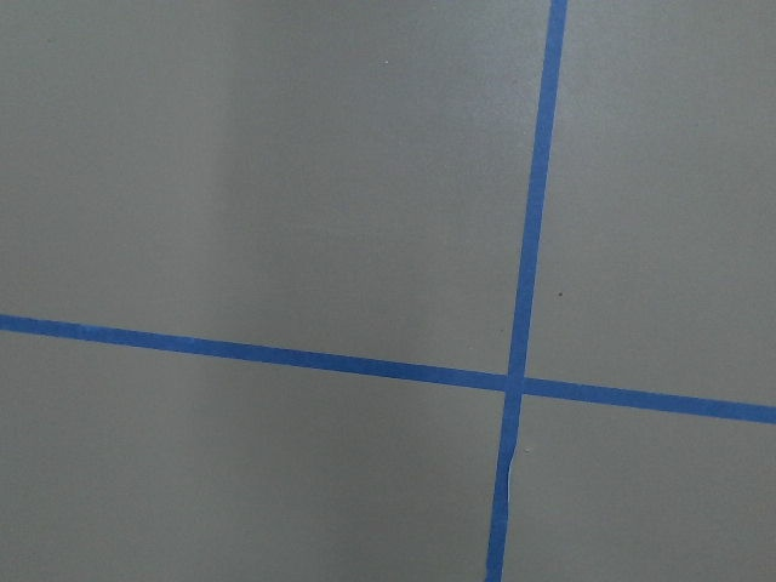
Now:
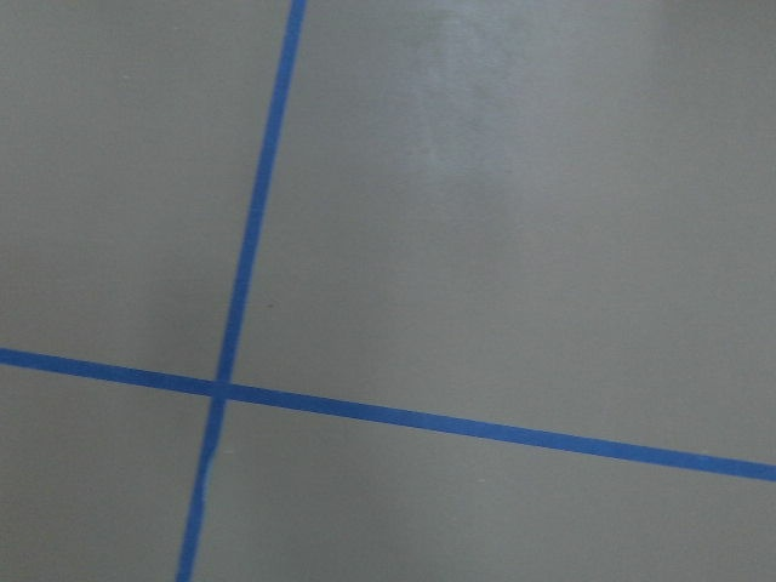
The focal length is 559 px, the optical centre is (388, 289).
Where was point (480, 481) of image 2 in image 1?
out of view
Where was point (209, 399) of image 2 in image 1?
[503, 394]
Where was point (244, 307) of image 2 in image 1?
[532, 297]
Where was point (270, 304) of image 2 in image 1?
[560, 293]
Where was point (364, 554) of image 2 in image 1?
[680, 550]
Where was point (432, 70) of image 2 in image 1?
[714, 33]
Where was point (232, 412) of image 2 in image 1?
[528, 407]
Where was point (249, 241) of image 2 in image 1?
[531, 228]
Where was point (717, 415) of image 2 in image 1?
out of view
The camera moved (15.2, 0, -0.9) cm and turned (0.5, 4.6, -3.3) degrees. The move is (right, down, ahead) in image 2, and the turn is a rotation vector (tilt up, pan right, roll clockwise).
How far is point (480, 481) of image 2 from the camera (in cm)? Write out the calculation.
Match in image 1: out of view, so can't triangulate
Estimated depth ≈ 35.5 cm
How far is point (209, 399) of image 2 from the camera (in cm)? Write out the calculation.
Match in image 1: (503, 394)
Lens distortion: small
Corrected for the turn = (503, 394) rotated by (-0.5, -4.6, 3.3) degrees = (451, 403)
Shift in x = 451 - 209 = 242 px
Pixels from centre = 451 - 388 = 63 px
Depth = (focal length × move right - pixels from centre × move ahead) / shift = (559 × 15.2 - 63 × (-0.9)) / 242 = (8496.8 - (-56.7)) / 242 = 8553.5 / 242 = 35.3 cm
